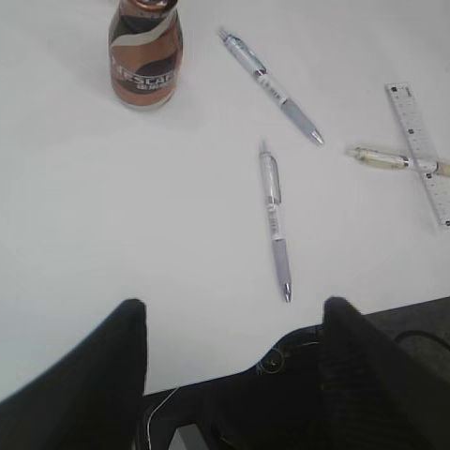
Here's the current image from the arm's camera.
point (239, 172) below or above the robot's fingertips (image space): above
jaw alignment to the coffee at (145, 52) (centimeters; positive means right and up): -6, 6
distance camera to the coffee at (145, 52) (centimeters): 33
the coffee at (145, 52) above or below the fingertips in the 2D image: above
